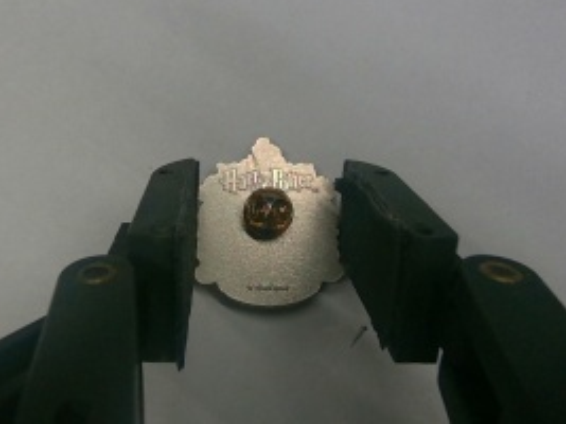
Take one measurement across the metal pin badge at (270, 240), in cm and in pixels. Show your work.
Real size ≈ 3.2 cm
Opposite edges: (267, 304), (275, 147)
Size in pixels = √((275 − 267)² + (304 − 147)²) = 157 px
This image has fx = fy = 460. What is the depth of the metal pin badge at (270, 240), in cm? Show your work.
Distance from the camera = focal length × real size ÷ size in pixels = 460 × 3.2 ÷ 157 = 9.4 cm
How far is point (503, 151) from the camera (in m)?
0.12
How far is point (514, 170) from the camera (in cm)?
11.4
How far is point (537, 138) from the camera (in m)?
0.12
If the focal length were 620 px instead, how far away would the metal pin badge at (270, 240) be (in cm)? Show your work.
Distance from the camera = focal length × real size ÷ size in pixels = 620 × 3.2 ÷ 157 = 12.6 cm
